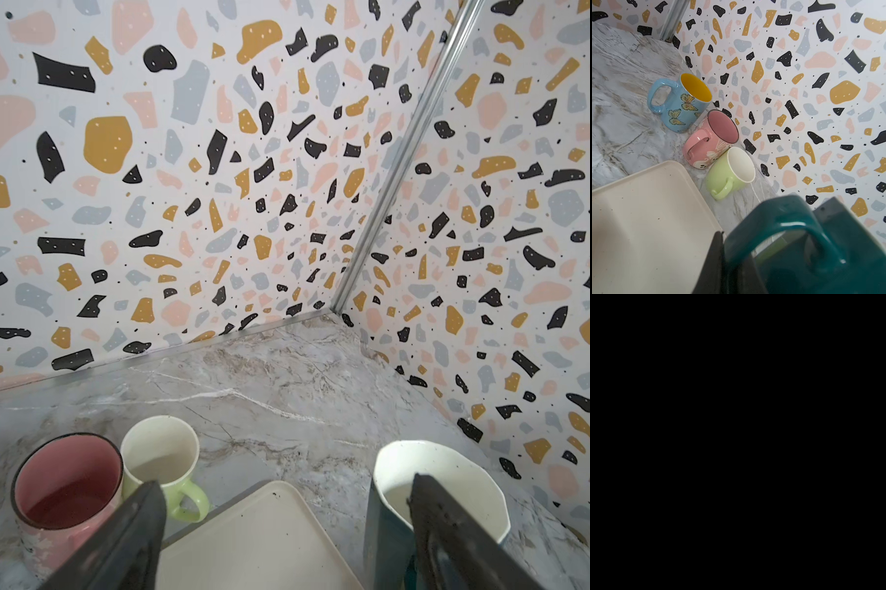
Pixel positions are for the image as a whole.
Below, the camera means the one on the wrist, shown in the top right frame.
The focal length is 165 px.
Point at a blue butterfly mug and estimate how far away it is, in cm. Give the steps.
Position in the image: (679, 102)
Opposite edges: (661, 116), (698, 77)
Size in the image = sqrt((698 - 661)^2 + (116 - 77)^2) = 54 px
Real size ≈ 12.5 cm
Distance from the camera = focal length * real size / size in the image = 165 * 12.5 / 54 = 38.2 cm
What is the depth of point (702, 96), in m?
0.41
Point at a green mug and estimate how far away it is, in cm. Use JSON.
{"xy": [730, 172], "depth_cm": 32.8}
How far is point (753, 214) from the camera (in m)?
0.07
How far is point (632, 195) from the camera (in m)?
0.28
